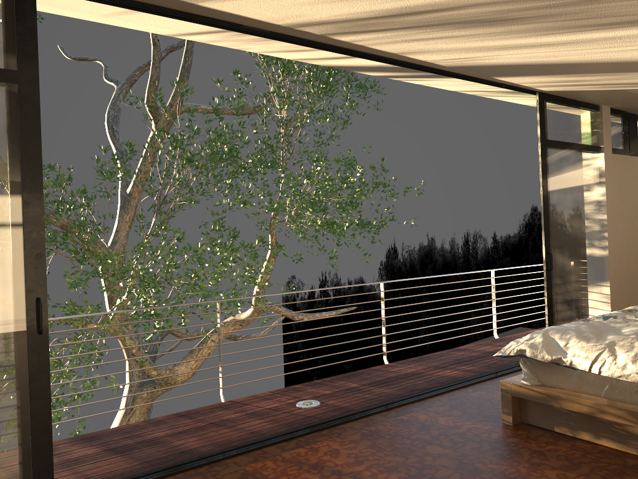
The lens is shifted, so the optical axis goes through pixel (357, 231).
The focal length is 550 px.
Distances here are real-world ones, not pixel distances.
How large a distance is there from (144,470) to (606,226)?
482cm

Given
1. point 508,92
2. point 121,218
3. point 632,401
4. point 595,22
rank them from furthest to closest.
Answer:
point 121,218 → point 508,92 → point 632,401 → point 595,22

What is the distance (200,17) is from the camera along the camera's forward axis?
307 cm

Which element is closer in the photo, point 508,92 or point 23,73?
point 23,73

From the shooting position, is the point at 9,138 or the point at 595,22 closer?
the point at 9,138

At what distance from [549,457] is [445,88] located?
11.6 feet

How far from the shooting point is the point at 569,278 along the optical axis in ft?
17.4

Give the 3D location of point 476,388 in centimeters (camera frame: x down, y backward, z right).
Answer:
(122, -427, 93)

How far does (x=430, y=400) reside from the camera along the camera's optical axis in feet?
13.2

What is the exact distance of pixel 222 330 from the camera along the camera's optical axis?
36.1 feet

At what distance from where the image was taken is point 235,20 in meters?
3.14

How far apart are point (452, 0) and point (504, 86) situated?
8.11ft

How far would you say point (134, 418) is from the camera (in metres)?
11.0

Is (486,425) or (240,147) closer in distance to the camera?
(486,425)

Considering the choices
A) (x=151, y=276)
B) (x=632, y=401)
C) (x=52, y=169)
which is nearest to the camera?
(x=632, y=401)

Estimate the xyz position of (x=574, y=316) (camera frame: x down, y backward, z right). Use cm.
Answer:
(83, -534, 211)

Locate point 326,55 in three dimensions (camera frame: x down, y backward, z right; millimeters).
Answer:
(-1288, -4048, -229)

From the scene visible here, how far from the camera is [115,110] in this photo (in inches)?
520

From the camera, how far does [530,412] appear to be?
3.43 m

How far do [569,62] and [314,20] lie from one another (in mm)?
1808

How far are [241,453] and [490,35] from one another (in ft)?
9.11

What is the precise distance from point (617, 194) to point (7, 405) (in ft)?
18.5

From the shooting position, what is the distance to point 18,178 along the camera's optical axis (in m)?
2.53
